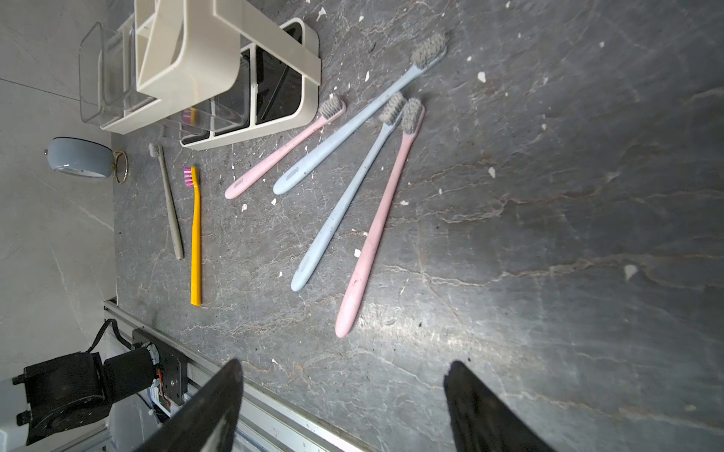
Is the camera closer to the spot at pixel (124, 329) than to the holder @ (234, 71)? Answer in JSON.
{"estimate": false}
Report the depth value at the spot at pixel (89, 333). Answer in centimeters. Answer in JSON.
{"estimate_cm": 60.0}
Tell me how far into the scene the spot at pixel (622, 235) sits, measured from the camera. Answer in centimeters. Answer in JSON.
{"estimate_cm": 12.8}
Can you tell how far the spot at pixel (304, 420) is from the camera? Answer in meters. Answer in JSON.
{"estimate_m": 0.254}
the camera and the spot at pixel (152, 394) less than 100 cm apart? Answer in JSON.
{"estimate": true}
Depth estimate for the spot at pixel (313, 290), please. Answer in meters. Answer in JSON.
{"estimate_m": 0.244}
